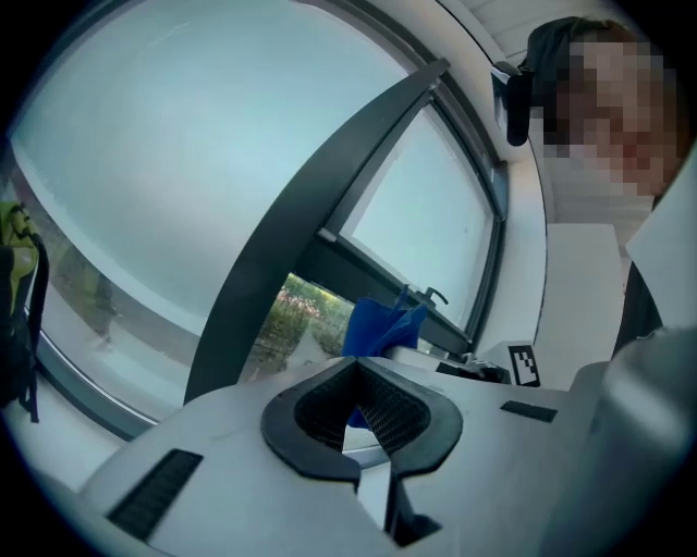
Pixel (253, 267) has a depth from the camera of 21.9 centimetres.
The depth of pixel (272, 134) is 25.7 centimetres.
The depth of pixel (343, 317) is 46.7 centimetres.
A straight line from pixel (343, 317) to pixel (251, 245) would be 32.4 centimetres long.
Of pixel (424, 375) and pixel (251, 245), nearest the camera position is pixel (424, 375).
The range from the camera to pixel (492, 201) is 74.0 centimetres.
